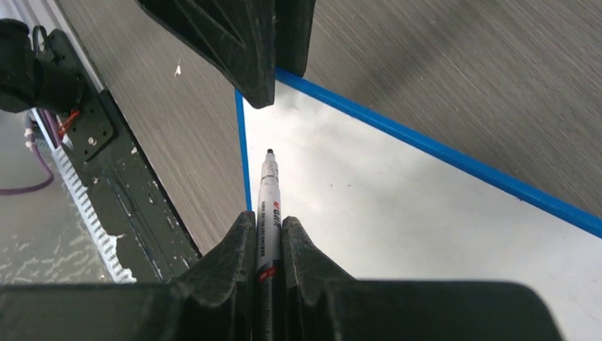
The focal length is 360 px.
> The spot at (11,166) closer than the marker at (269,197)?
No.
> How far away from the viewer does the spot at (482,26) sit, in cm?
33.8 cm.
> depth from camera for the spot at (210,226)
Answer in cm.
40.9 cm.
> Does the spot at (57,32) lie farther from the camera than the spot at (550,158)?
Yes.
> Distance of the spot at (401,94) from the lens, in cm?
35.5 cm.
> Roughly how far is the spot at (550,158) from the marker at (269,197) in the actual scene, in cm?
28.0 cm.
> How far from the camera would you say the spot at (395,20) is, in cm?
36.2 cm.
